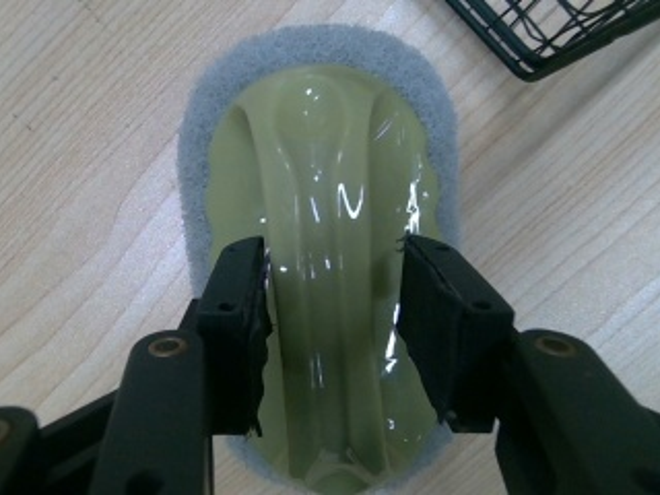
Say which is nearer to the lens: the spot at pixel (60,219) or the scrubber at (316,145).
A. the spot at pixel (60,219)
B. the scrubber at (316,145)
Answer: B.
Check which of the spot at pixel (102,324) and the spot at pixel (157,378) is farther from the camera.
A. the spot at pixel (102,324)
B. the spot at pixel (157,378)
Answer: A.
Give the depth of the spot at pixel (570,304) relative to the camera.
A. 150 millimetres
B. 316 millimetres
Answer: A.
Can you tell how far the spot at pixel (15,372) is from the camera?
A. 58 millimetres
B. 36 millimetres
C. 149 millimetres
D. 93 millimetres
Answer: C.
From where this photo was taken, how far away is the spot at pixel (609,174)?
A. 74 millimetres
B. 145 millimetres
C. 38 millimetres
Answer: B.
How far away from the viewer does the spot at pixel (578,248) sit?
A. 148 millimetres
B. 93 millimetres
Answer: A.
